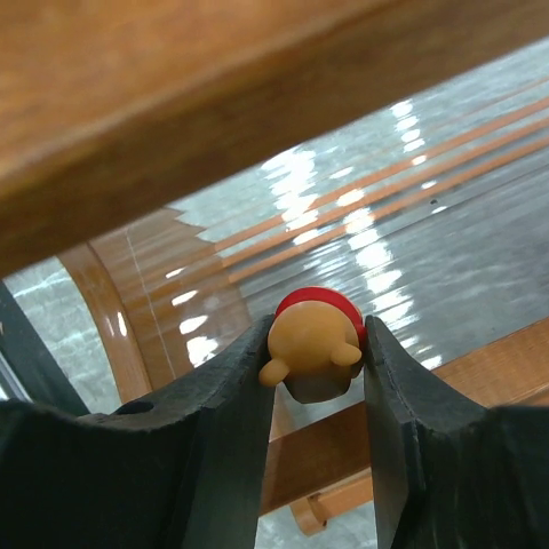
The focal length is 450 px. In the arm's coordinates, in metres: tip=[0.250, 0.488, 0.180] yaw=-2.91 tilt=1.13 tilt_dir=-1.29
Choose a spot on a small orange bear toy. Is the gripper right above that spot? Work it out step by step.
Small orange bear toy: pixel (318, 331)
Going straight down, the gripper lands at: (319, 327)
Offset right in the image ≈ 0.005 m
Offset up in the image ≈ -0.006 m
Image right, in the arm's axes = (cos(yaw), sin(yaw)) = (cos(-2.91), sin(-2.91)) = (-0.973, -0.230)
Image up, in the arm's axes = (-sin(yaw), cos(yaw)) = (0.230, -0.973)
Move = offset right × image right + offset up × image up = 0.005 × (-0.973, -0.230) + (-0.006) × (0.230, -0.973) = (-0.006, 0.005) m
New position = tip + move = (0.250, 0.488) + (-0.006, 0.005) = (0.244, 0.493) m
Length of the move = √((-0.006)² + 0.005²) = 0.008 m
Lined up (within 0.02 m)? 0.008 < 0.02, so yes
